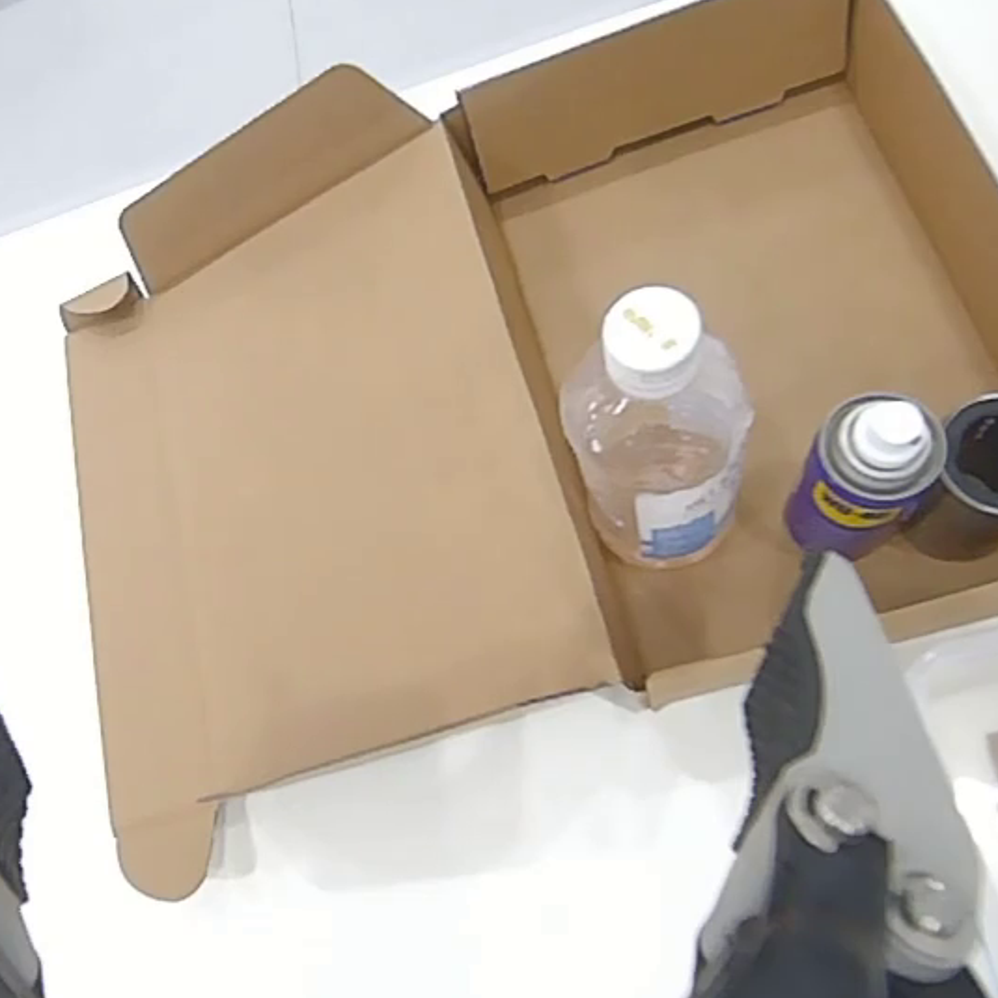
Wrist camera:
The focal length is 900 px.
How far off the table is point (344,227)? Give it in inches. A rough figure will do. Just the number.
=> 2
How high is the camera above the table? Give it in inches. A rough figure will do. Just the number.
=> 17
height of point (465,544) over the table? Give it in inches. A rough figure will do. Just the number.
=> 2
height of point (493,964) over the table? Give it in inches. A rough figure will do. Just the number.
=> 0
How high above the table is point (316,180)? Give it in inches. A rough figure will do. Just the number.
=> 2
